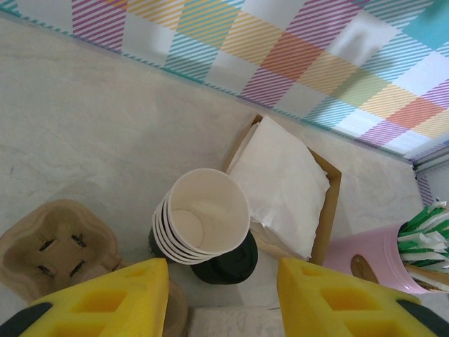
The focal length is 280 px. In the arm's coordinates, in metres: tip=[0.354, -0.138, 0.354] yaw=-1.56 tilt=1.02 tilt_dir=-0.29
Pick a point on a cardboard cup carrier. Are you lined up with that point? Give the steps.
Cardboard cup carrier: at (52, 246)
Where the gripper would land, going straight down: (113, 307)
Offset right in the picture ≈ -0.083 m
Offset up in the picture ≈ 0.065 m
Picture right, in the arm's axes = (cos(yaw), sin(yaw)) = (cos(-1.56), sin(-1.56)) = (0.011, -1.000)
Picture up, in the arm's axes = (-sin(yaw), cos(yaw)) = (1.000, 0.011)
Move = offset right × picture right + offset up × picture up = -0.083 × (0.011, -1.000) + 0.065 × (1.000, 0.011) = (0.064, 0.084) m
New position = tip + move = (0.354, -0.138) + (0.064, 0.084) = (0.418, -0.054) m
Distance to move = √(0.064² + 0.084²) = 0.106 m
Lined up (within 0.02 m)? 0.106 ≥ 0.02, so no
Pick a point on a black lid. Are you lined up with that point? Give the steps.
Black lid: at (228, 262)
Where the gripper would land, going straight down: (113, 307)
Offset right in the picture ≈ 0.132 m
Offset up in the picture ≈ 0.055 m
Picture right, in the arm's axes = (cos(yaw), sin(yaw)) = (cos(-1.56), sin(-1.56)) = (0.011, -1.000)
Picture up, in the arm's axes = (-sin(yaw), cos(yaw)) = (1.000, 0.011)
Move = offset right × picture right + offset up × picture up = 0.132 × (0.011, -1.000) + 0.055 × (1.000, 0.011) = (0.056, -0.131) m
New position = tip + move = (0.354, -0.138) + (0.056, -0.131) = (0.410, -0.269) m
Distance to move = √(0.056² + (-0.131)²) = 0.142 m
Lined up (within 0.02 m)? 0.142 ≥ 0.02, so no
